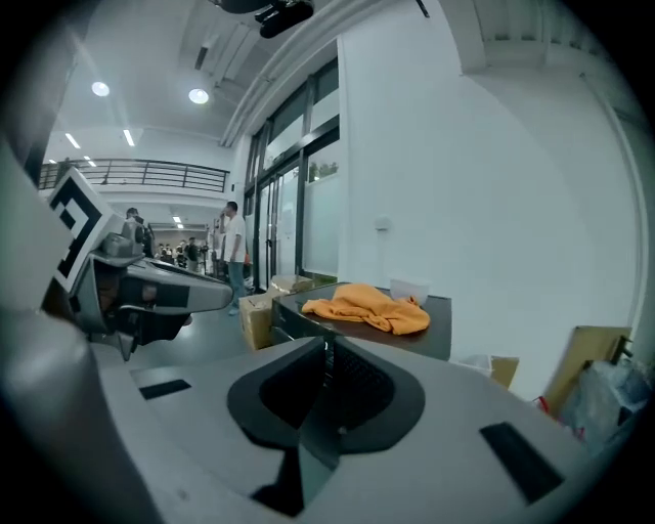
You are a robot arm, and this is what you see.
Relative to the camera, the point at [444, 183] sits at a depth of seventy-three centimetres.
The actual distance between the point at [367, 225] and the point at [444, 183] is close to fifty-eight centimetres.
When the point at [367, 225] and the point at [244, 349] are compared by camera distance, the farther is the point at [244, 349].
The distance from the camera to the point at [262, 337] comes out to one hundred thirty-seven centimetres.
The point at [251, 148] has a depth from the camera of three hundred fifty-two centimetres.
Measured from the camera, the point at [277, 224] is two hundred fifty-nine centimetres away.
Measured point to point, the point at [388, 138] and the point at [262, 337] are two hundred three centimetres apart.
